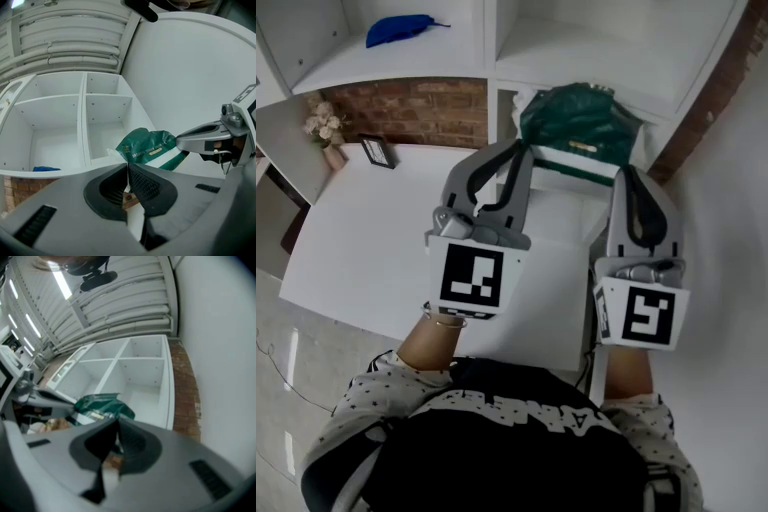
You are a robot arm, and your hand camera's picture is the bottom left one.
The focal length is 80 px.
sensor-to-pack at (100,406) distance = 14.8 centimetres.
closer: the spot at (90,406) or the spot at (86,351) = The spot at (90,406).
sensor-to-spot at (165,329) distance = 92.8 centimetres.
